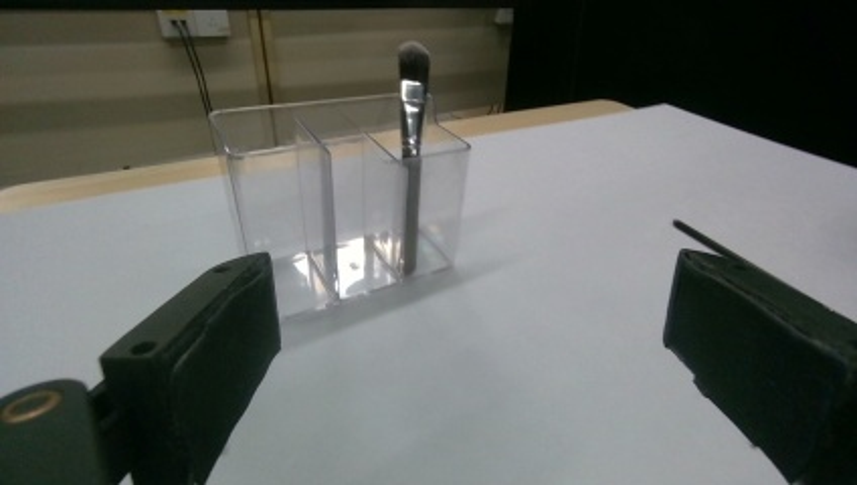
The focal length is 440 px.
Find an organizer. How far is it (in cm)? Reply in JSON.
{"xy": [310, 154], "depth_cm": 19.9}
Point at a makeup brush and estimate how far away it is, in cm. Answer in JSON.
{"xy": [415, 61], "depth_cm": 26.4}
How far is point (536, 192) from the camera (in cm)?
39.3
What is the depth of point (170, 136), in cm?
128.1
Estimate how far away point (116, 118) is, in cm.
118.2
